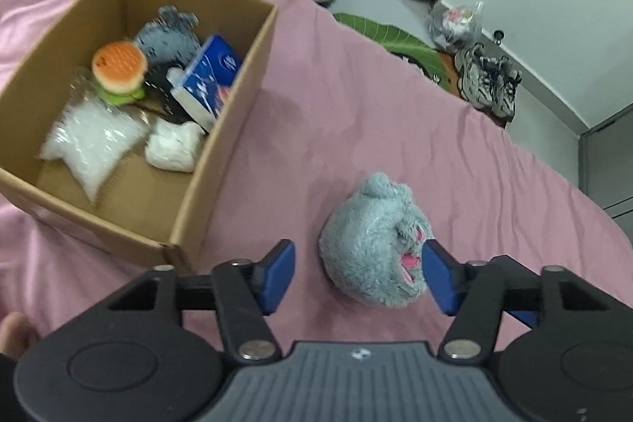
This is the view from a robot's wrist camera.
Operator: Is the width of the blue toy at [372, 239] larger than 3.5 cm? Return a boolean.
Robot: True
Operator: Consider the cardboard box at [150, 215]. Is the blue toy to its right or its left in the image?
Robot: right
